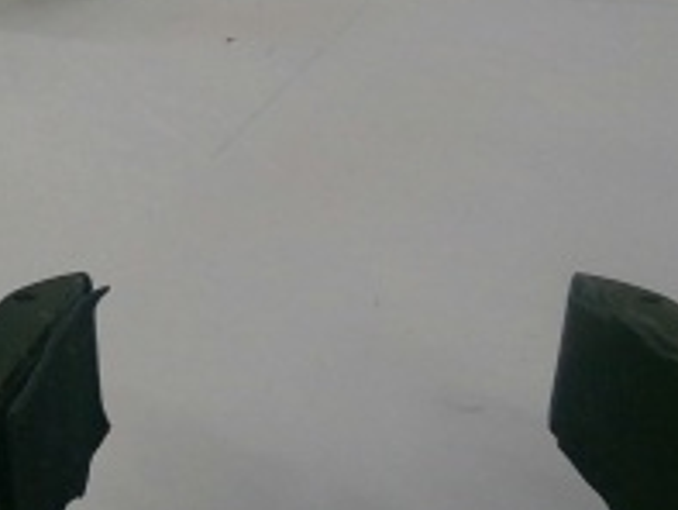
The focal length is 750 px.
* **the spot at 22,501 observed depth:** 7.0 centimeters.
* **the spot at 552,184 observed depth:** 21.0 centimeters.
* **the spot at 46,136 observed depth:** 26.0 centimeters.
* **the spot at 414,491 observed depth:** 14.4 centimeters.
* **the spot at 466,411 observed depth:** 15.7 centimeters.
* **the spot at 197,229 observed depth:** 21.2 centimeters.
